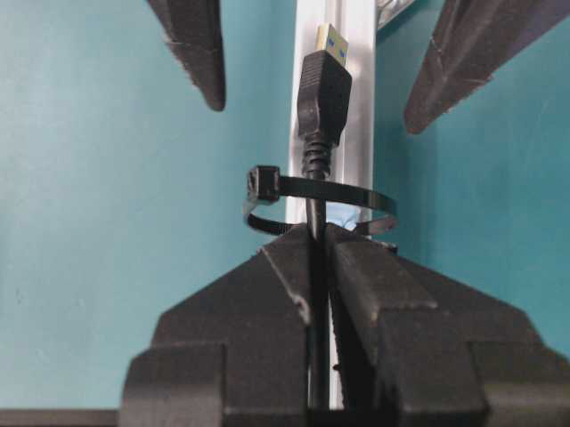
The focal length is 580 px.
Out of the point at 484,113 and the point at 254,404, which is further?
the point at 484,113

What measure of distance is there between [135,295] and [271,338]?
0.159 metres

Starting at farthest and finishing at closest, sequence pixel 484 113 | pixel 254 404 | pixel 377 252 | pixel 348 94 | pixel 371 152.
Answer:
pixel 484 113 → pixel 371 152 → pixel 348 94 → pixel 377 252 → pixel 254 404

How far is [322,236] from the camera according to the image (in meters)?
0.149

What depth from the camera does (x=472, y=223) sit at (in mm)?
224

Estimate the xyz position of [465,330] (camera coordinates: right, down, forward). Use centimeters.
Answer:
(2.4, 1.4, 7.6)

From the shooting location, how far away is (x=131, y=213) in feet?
0.757

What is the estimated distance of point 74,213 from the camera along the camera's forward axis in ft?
0.761

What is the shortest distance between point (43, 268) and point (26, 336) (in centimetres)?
2.7

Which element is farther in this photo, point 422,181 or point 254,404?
point 422,181

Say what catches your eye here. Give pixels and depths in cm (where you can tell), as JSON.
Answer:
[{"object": "thin black wire", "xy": [321, 99]}, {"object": "silver rail", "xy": [361, 89], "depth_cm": 20.3}]

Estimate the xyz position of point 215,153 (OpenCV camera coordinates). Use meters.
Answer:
(-0.027, -0.028, 0.235)

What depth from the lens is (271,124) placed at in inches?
9.33

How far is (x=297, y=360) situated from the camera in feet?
0.230

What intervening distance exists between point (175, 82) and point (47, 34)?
0.062 meters

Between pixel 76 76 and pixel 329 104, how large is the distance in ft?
0.442

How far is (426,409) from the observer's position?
6.4 centimetres

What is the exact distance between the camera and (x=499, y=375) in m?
0.069
